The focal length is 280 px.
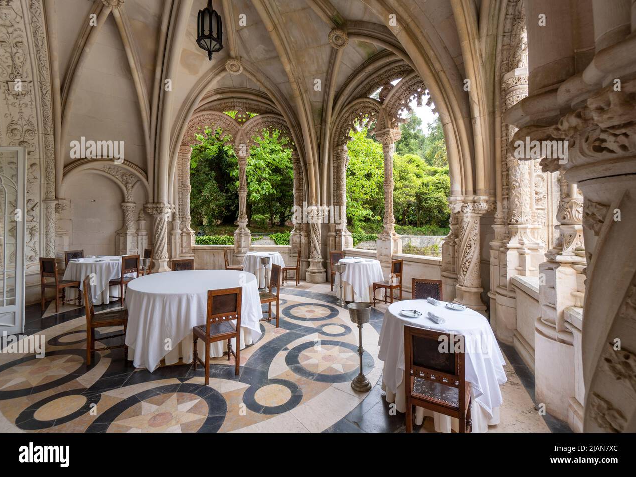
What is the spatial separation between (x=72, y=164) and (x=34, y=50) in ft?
7.37

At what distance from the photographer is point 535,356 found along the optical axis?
244cm

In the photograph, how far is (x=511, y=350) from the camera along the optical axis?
139 inches

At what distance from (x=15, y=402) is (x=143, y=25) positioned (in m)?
7.51

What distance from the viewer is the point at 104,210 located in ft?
24.0

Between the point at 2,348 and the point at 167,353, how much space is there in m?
2.49

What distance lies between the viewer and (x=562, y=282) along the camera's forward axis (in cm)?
231

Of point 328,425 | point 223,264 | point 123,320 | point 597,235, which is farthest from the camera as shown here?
point 223,264

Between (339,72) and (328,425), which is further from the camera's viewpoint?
(339,72)

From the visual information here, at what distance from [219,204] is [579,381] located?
1638cm

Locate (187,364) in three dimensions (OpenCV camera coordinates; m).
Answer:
(-1.47, 1.42, 3.14)

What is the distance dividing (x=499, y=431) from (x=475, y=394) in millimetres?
484

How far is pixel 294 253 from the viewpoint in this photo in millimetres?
8680

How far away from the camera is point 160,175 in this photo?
746 cm

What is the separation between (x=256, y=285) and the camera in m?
3.75

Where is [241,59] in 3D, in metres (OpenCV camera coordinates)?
(-2.02, -4.69, 7.32)

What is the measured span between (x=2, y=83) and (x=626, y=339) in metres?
8.20

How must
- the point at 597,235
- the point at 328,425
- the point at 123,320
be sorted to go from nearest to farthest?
the point at 597,235 < the point at 328,425 < the point at 123,320

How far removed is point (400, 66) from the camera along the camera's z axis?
6315mm

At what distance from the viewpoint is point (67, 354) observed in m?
3.38

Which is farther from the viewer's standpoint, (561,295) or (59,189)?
(59,189)

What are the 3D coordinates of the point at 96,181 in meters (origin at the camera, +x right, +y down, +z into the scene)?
(-5.70, -1.45, 7.17)

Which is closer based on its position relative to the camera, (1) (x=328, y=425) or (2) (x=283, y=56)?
(1) (x=328, y=425)
